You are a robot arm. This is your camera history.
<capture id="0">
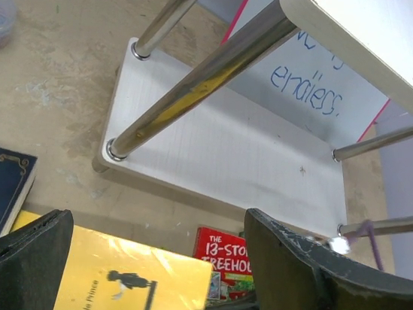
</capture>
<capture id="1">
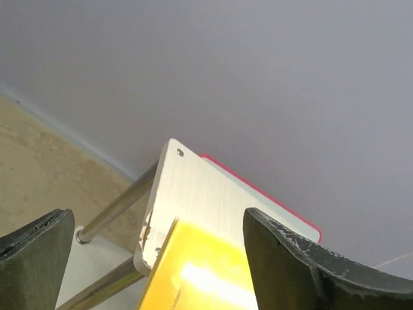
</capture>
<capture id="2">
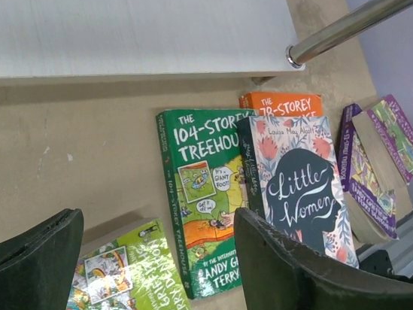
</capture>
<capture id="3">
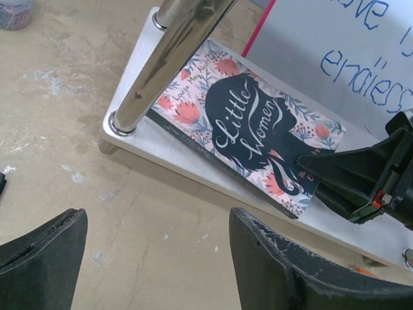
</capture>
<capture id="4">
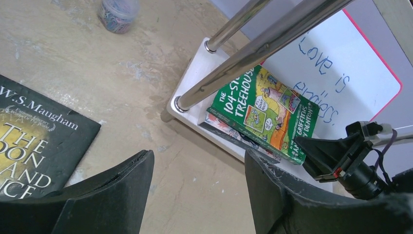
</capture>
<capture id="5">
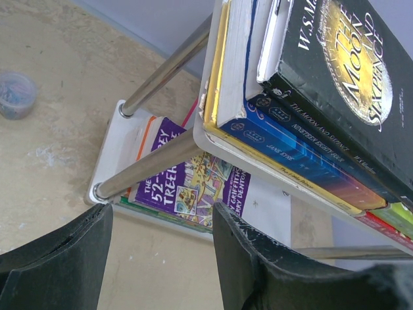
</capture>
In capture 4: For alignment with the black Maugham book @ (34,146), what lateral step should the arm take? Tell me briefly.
For the black Maugham book @ (34,146): 21.0 cm to the left.
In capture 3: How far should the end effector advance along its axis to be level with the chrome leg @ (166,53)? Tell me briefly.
12.6 cm ahead.
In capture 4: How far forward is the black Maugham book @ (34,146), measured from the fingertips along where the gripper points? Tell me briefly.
About 6.7 cm along the axis.
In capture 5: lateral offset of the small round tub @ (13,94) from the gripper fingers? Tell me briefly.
About 24.6 cm to the left.
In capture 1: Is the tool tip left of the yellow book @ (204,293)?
Yes
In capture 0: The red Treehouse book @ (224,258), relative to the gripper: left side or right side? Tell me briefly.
The red Treehouse book @ (224,258)? right.
